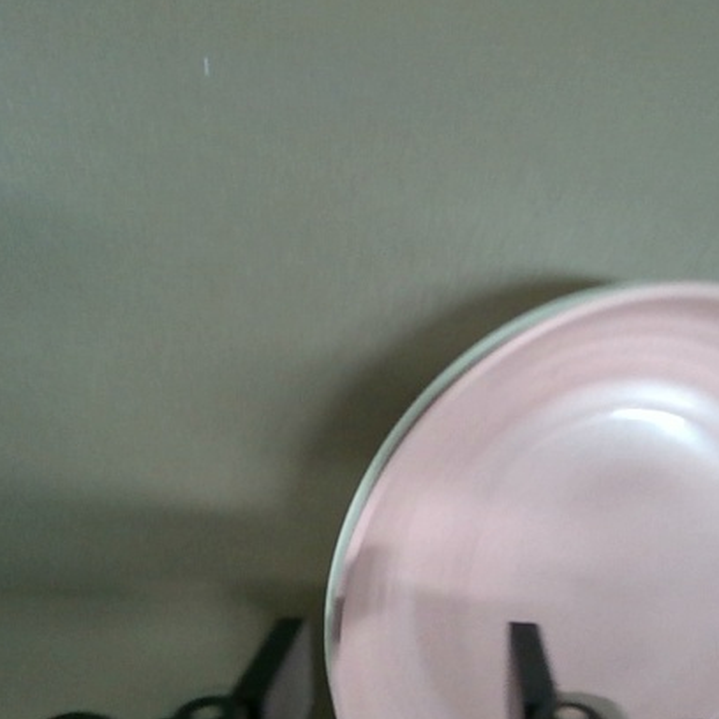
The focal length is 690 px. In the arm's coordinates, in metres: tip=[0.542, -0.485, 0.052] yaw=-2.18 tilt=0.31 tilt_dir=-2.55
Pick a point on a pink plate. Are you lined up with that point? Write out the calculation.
Pink plate: at (656, 540)
Where the gripper would land: (380, 621)
Gap right in the image ≈ 0.095 m
Gap up in the image ≈ 0.009 m
Image right, in the arm's axes = (cos(yaw), sin(yaw)) = (cos(-2.18), sin(-2.18)) = (-0.572, -0.820)
Image up, in the arm's axes = (-sin(yaw), cos(yaw)) = (0.820, -0.572)
Move = gap right × image right + gap up × image up = 0.095 × (-0.572, -0.820) + 0.009 × (0.820, -0.572) = (-0.047, -0.083) m
Target = tip + move = (0.542, -0.485) + (-0.047, -0.083) = (0.495, -0.568) m
Distance to move = √((-0.047)² + (-0.083)²) = 0.095 m
Lined up (within 0.02 m)? 0.095 ≥ 0.02, so no
